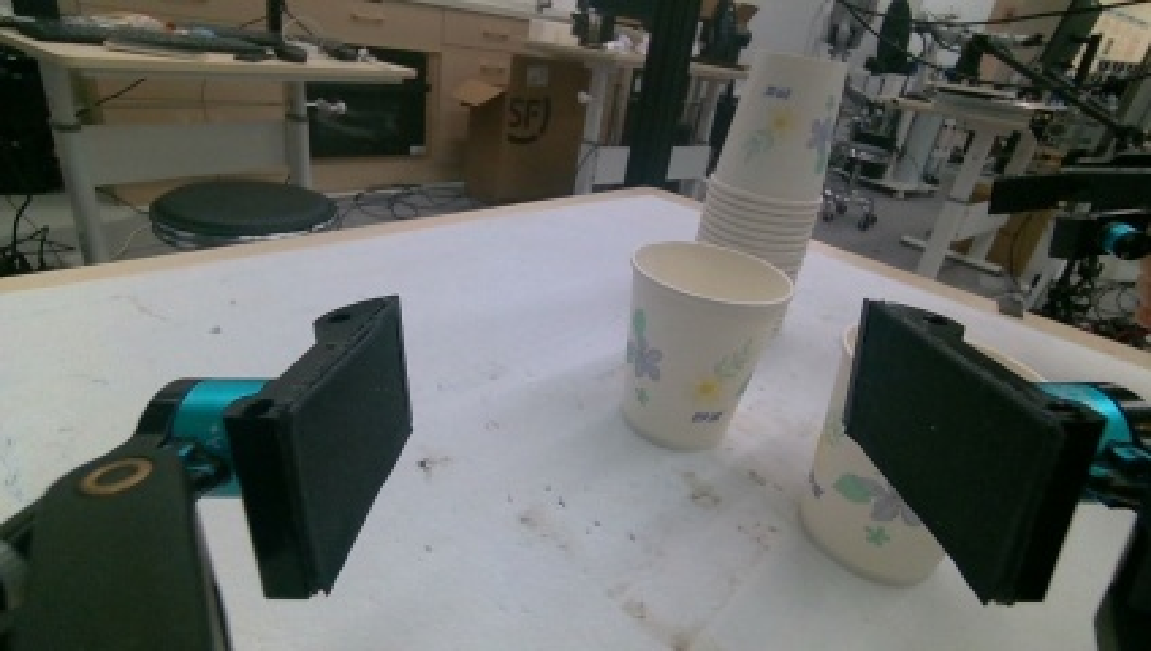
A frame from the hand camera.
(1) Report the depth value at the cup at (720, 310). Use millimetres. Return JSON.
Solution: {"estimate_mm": 233}
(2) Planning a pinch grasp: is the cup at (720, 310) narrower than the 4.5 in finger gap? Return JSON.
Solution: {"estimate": true}
